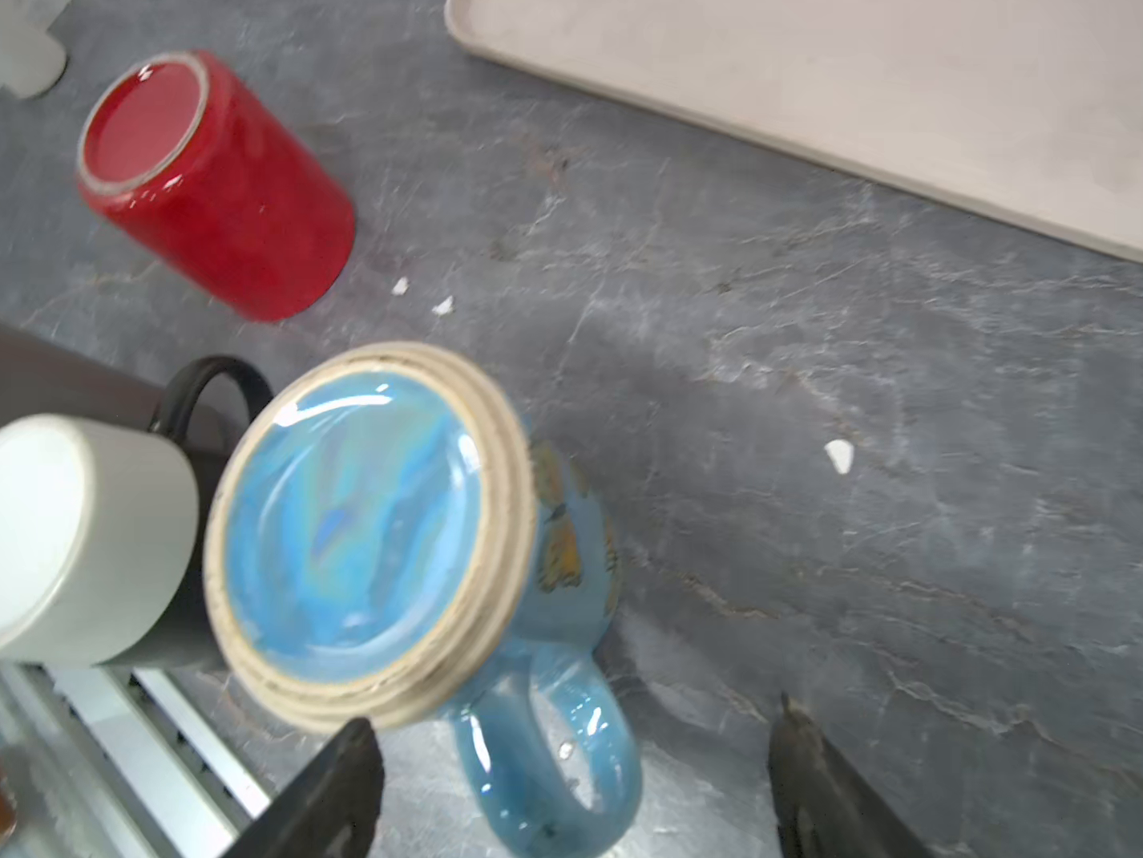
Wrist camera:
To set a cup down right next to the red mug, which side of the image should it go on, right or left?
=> Left
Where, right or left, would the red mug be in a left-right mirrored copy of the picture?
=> Right
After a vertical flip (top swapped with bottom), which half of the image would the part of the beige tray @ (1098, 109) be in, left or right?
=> Right
